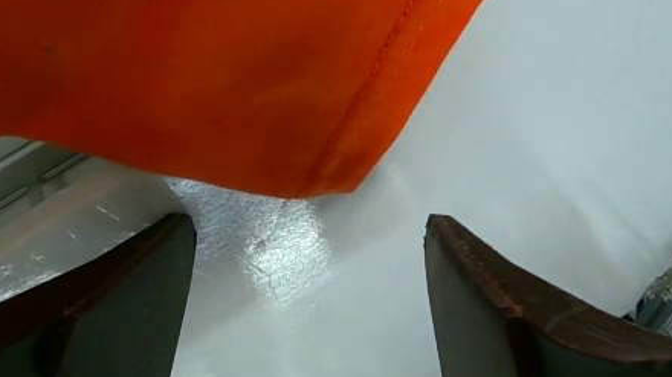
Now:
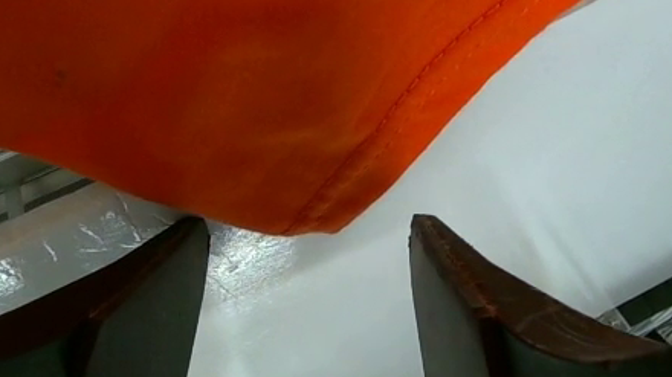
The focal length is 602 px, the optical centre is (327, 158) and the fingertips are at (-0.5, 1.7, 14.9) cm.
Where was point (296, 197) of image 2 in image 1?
[303, 155]
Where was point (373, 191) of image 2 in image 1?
[381, 141]
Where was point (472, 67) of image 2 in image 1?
out of view
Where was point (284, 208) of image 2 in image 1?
[294, 168]
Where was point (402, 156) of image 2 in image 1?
[403, 101]
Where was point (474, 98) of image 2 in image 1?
[465, 31]
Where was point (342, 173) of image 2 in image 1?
[346, 125]
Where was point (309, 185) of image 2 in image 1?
[314, 141]
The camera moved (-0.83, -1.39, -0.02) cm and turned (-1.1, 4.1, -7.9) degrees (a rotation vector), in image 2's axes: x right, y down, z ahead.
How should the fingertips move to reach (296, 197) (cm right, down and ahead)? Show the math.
In image 1: (303, 155)
Lens distortion: small
With the camera's turn undone = (303, 155) rotated by (1.1, -4.1, 7.9) degrees = (261, 137)
Shift in y = 137 - 197 = -60 px
Pixels from centre = 137 - 158 = -21 px
Depth = (focal length * move down - pixels from centre * move ahead) / shift = (602 * (-1.39) - (-21) * (-0.02)) / (-60) = (-836.78 - 0.42) / (-60) = -837.2 / (-60) = 14.0 cm
Right of the camera = (x - centre x) * depth / focal length = (296 - 327) * 14.0 / 602 = -0.7 cm
Down from the camera = (y - centre y) * depth / focal length = (197 - 158) * 14.0 / 602 = 0.9 cm
From the fingertips = (right, down, depth) - fingertips = (-0.7, 0.9, 14.0) - (-0.5, 1.7, 14.9) = (-0.2, -0.8, -0.9) cm
Between the fingers? maybe
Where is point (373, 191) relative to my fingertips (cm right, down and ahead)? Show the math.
In image 1: (381, 141)
Lens distortion: small
With the camera's turn undone = (381, 141) rotated by (1.1, -4.1, 7.9) degrees = (341, 134)
Shift in y = 134 - 191 = -57 px
Pixels from centre = 134 - 158 = -24 px
Depth = (focal length * move down - pixels from centre * move ahead) / shift = (602 * (-1.39) - (-24) * (-0.02)) / (-57) = (-836.78 - 0.48) / (-57) = -837.26 / (-57) = 14.7 cm
Right of the camera = (x - centre x) * depth / focal length = (373 - 327) * 14.7 / 602 = 1.1 cm
Down from the camera = (y - centre y) * depth / focal length = (191 - 158) * 14.7 / 602 = 0.8 cm
From the fingertips = (right, down, depth) - fingertips = (1.1, 0.8, 14.7) - (-0.5, 1.7, 14.9) = (1.6, -0.9, -0.2) cm
Between the fingers? maybe
